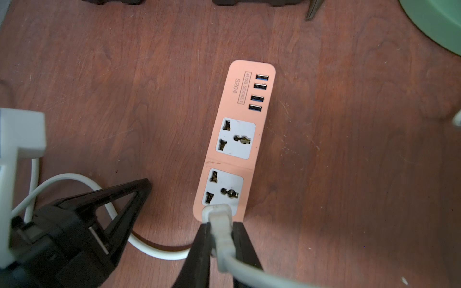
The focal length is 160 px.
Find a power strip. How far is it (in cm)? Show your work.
Position in the image: (224, 184)
Edge pixels: (211, 137), (258, 148)
Size in pixels = √((258 − 211)² + (148 − 137)²) = 48 px
True size ≈ 5.7 cm
Distance = focal length × true size / size in pixels = 160 × 5.7 / 48 = 19.0 cm
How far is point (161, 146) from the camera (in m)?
0.210
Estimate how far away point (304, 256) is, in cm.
15.9
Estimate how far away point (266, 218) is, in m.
0.172
